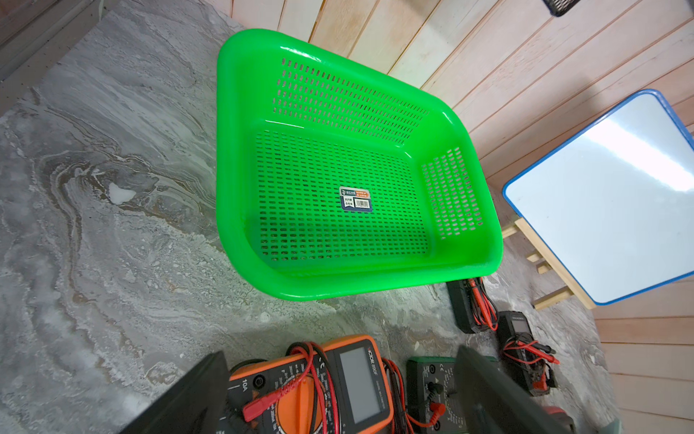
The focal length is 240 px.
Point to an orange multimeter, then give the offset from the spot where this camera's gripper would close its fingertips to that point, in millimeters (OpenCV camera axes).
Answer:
(361,383), offset (20, 99, 144)

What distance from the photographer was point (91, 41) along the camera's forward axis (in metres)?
0.261

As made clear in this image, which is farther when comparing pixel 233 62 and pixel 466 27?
pixel 466 27

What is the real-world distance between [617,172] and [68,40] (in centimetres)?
71.4

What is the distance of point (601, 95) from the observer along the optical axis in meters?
0.400

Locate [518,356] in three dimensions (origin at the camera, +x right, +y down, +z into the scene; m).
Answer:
(0.279, 0.197, 0.381)

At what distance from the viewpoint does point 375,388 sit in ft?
0.795

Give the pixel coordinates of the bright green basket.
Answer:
(375, 278)

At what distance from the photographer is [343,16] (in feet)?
1.168

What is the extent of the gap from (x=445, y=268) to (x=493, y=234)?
0.411ft

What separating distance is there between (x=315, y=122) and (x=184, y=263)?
0.239 meters

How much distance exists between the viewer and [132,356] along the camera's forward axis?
20.0cm

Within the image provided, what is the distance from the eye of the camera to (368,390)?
0.785 feet

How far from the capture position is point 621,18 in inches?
12.65

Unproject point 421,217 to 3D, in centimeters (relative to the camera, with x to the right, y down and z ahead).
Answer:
(13.8, -0.6, 41.8)

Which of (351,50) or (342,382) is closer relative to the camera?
(342,382)

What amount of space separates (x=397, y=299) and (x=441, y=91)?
1.127 ft

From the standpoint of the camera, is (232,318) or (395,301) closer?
(232,318)

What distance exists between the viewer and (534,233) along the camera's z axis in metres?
0.420
